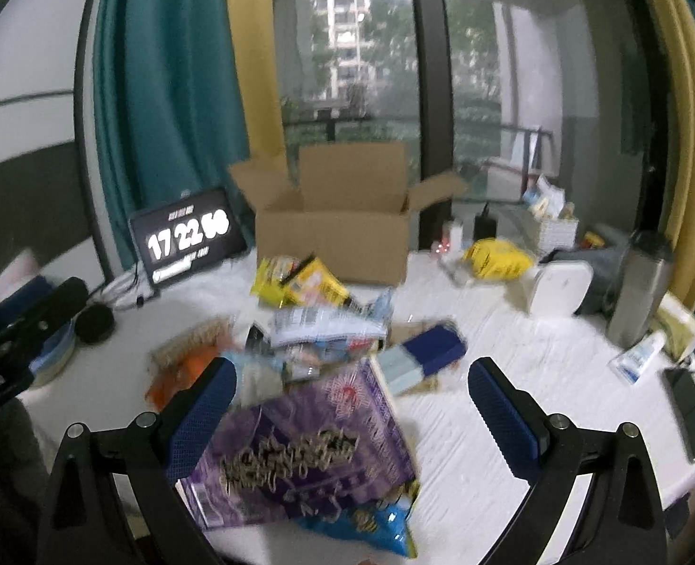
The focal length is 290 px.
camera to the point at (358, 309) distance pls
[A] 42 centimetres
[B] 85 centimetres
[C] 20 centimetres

A

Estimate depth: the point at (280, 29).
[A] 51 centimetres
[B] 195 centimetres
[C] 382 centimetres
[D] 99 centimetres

A

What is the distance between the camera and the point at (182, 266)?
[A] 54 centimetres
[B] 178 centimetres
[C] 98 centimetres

A

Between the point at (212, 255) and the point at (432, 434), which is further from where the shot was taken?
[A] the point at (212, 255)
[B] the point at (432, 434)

A

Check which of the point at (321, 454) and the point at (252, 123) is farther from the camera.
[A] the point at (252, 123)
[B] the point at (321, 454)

A

